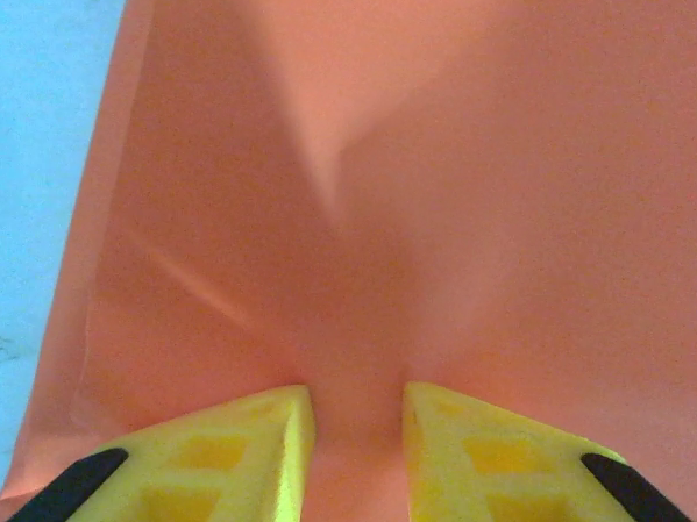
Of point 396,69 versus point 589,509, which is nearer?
point 589,509

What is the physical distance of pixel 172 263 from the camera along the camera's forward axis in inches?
3.30

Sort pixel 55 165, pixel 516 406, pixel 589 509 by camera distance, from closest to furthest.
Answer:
pixel 589 509
pixel 55 165
pixel 516 406

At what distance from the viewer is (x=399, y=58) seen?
0.258ft

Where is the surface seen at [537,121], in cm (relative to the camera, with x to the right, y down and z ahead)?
(3.5, -2.6, 8.4)

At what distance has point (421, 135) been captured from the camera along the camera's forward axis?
82 mm

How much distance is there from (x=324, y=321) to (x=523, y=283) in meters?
0.040

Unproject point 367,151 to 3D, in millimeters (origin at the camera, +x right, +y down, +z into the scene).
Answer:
(3, -20, 82)

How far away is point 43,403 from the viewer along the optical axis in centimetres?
8.5

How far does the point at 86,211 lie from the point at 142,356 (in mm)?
29

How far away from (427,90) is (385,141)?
1.1 cm

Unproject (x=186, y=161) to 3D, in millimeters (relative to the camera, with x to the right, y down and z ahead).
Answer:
(-29, -18, 81)

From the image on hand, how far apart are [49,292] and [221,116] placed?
1.72 inches

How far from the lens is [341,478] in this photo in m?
0.097

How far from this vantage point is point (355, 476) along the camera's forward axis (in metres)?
0.097

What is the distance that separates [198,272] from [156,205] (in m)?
0.014

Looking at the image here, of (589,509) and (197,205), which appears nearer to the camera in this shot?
(589,509)

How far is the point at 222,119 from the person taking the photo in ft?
0.261

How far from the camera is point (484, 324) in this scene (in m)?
0.092

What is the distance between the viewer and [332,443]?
0.095 metres

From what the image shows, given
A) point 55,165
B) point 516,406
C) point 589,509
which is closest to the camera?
point 589,509

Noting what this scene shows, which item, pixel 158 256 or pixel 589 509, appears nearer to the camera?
pixel 589 509

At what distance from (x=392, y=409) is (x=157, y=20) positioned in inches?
3.28
